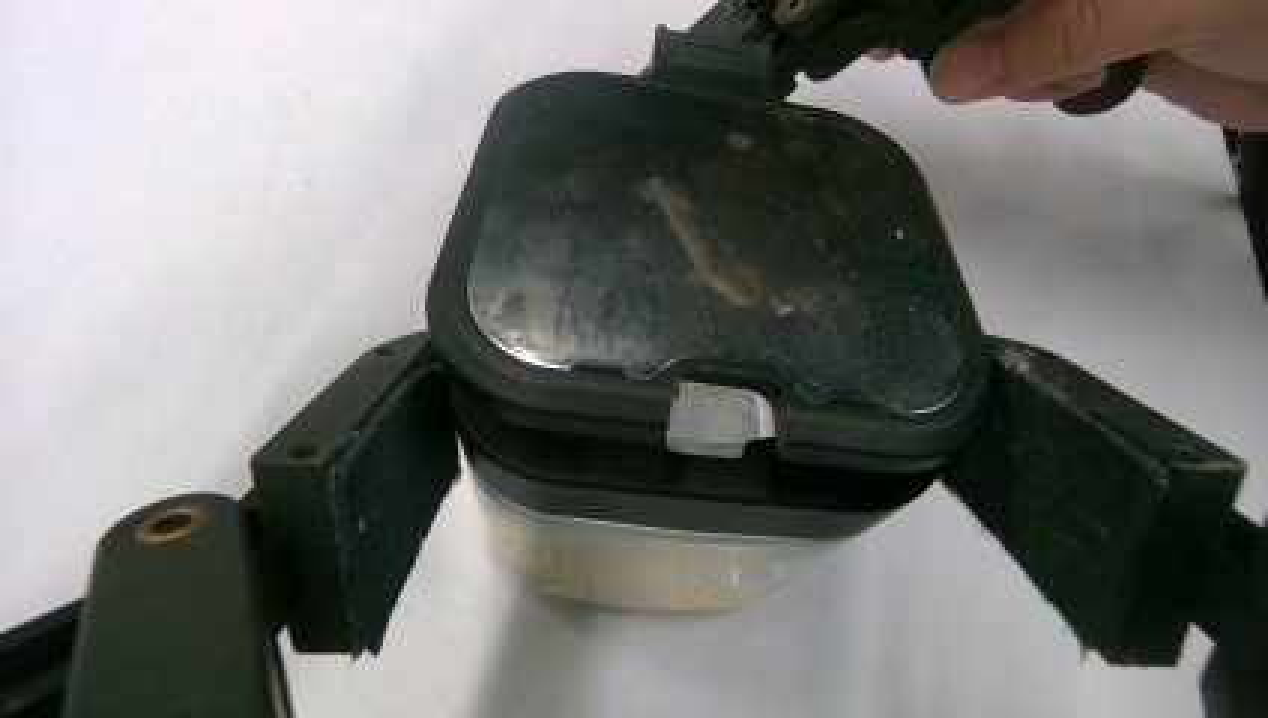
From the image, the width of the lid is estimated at 7 cm.
